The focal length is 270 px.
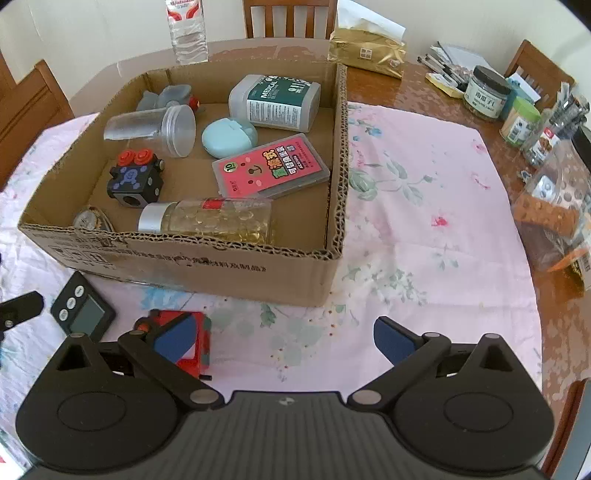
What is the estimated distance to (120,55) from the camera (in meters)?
0.96

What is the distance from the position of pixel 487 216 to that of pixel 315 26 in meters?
1.07

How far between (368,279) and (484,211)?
0.16 m

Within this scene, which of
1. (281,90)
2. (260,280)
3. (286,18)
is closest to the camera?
(260,280)

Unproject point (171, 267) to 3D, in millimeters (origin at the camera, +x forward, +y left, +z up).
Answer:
(153, 68, -8)

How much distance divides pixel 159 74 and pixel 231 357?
327 millimetres

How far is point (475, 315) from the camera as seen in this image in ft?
0.60

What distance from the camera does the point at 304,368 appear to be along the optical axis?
0.17 metres

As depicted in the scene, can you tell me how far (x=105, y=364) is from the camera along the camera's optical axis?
0.201ft

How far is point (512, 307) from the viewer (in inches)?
7.18

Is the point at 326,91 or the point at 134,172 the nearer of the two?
the point at 134,172

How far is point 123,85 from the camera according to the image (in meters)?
0.39

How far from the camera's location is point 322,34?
0.86 metres

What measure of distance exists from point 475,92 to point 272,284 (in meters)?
0.44

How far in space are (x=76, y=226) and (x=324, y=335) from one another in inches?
9.27

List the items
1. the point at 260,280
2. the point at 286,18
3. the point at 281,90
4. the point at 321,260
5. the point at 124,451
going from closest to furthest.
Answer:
the point at 124,451, the point at 321,260, the point at 260,280, the point at 281,90, the point at 286,18

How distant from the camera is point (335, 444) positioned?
42 millimetres

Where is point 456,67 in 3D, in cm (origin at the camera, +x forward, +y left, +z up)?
(40.2, -36.6, 40.0)

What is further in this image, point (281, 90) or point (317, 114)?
point (317, 114)

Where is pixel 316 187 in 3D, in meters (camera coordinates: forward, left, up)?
(0.221, -0.025, 0.054)

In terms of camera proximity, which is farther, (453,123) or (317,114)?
(453,123)

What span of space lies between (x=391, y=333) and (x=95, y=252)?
0.18 m

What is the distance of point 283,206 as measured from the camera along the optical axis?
0.21 metres
